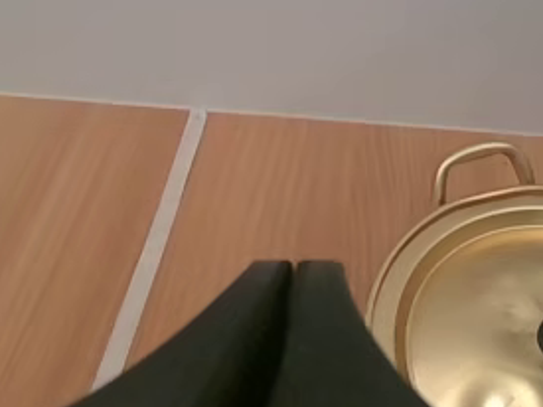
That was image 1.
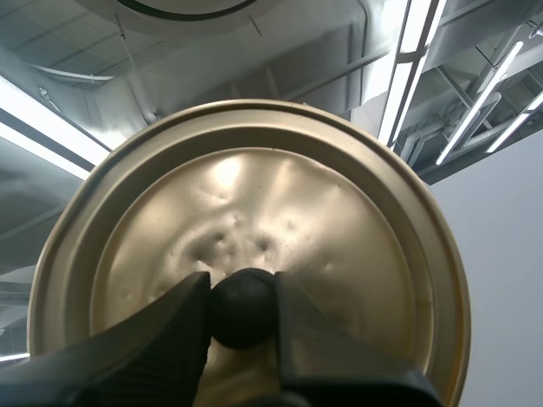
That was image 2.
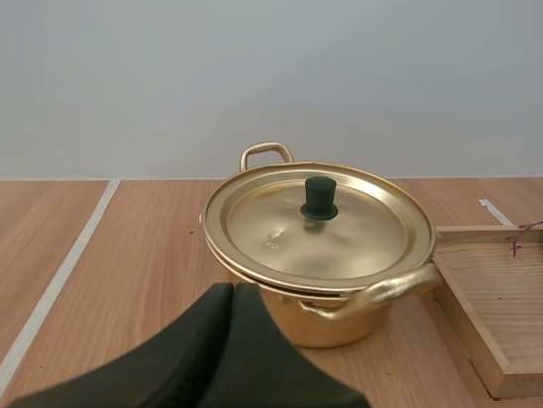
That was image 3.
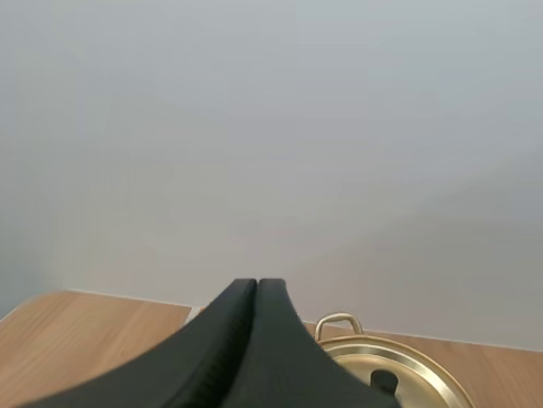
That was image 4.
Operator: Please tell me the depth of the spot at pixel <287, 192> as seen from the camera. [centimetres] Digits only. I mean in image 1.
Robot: 48.0
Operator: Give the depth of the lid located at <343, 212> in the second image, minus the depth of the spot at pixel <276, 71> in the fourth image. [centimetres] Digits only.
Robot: -31.8
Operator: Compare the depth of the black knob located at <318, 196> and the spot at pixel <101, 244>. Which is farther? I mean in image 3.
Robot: spot at pixel <101, 244>
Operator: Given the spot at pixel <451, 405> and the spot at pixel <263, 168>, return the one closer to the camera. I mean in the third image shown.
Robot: spot at pixel <451, 405>
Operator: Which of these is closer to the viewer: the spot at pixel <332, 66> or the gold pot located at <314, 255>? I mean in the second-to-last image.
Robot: gold pot located at <314, 255>
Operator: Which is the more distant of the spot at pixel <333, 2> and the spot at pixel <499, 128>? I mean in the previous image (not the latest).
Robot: spot at pixel <499, 128>
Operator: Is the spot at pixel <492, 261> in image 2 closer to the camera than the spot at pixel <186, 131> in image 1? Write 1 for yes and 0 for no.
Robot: 0
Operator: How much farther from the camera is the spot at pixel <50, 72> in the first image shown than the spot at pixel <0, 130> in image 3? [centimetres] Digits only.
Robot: 8.9
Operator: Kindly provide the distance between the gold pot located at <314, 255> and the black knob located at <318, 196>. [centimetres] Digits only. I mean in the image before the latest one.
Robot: 4.3
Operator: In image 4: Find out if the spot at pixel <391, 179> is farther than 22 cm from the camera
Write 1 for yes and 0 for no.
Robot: 1
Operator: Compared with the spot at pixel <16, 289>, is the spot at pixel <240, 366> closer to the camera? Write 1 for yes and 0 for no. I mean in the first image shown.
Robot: 1
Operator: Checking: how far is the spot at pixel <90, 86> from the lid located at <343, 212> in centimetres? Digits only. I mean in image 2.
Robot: 158.9
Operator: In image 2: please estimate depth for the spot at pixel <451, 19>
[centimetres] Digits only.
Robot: 179.6
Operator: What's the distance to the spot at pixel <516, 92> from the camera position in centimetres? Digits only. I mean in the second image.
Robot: 328.3
